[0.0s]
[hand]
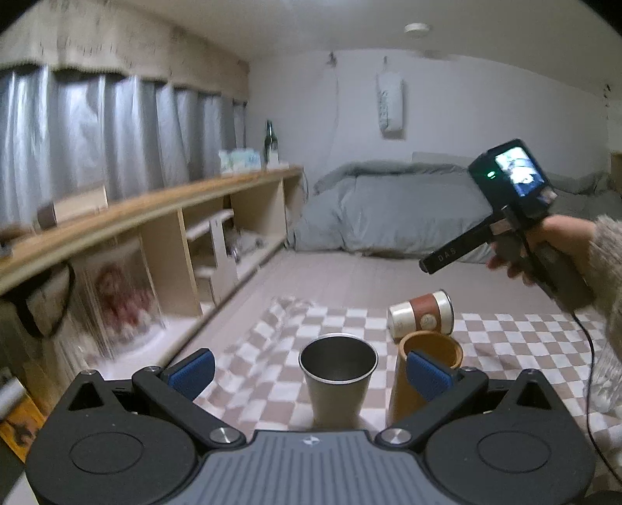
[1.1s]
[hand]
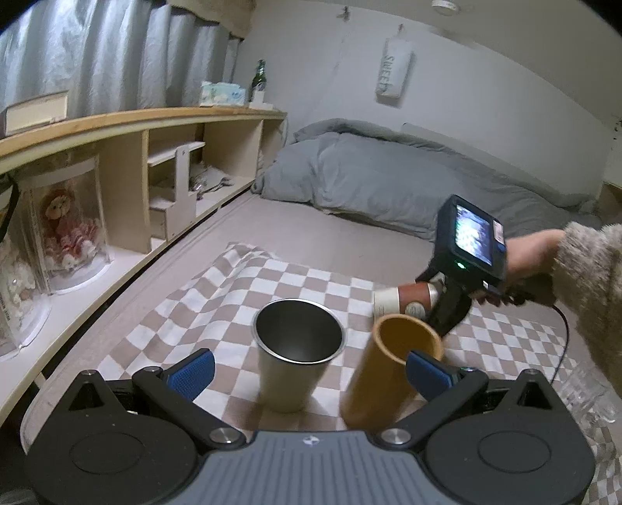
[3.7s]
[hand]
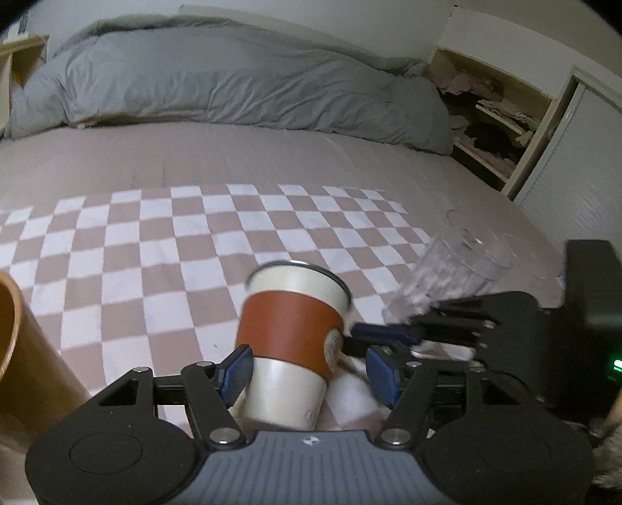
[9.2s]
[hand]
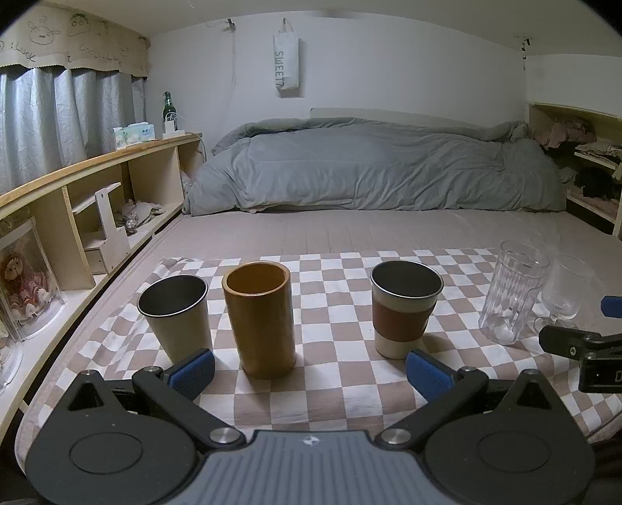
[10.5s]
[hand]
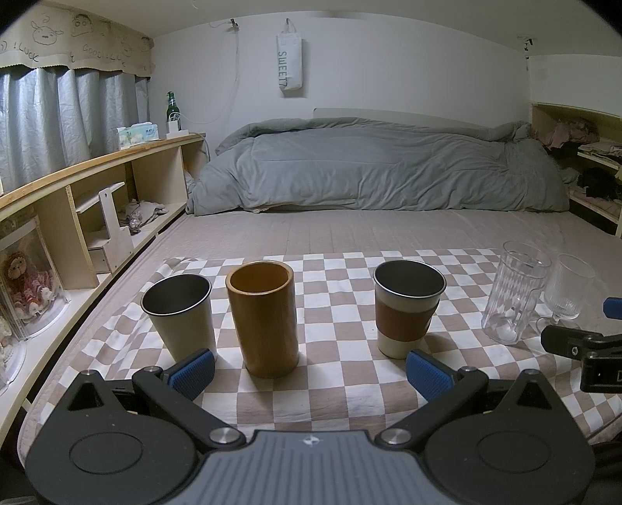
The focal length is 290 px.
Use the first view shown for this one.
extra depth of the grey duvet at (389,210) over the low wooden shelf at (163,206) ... 595 mm
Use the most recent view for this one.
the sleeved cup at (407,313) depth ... 292 mm
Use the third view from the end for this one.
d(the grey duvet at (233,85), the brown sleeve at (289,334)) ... 881 mm
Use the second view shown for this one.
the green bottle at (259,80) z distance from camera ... 1101 mm
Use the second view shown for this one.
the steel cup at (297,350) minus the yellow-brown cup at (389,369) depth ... 70 mm
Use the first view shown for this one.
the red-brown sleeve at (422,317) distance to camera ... 455 mm
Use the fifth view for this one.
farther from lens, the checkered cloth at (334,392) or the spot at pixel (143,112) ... the spot at pixel (143,112)
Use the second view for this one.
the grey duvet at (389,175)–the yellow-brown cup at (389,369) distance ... 937 mm
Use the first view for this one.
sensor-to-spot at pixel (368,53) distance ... 1097 mm
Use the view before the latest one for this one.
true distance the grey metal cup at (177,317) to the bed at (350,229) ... 735 mm
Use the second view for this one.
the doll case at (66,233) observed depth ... 374 mm
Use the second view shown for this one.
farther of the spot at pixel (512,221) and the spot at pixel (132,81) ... the spot at pixel (512,221)
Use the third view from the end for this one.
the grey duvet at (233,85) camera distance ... 724 mm
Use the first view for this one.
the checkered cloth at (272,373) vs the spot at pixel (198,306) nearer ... the checkered cloth at (272,373)
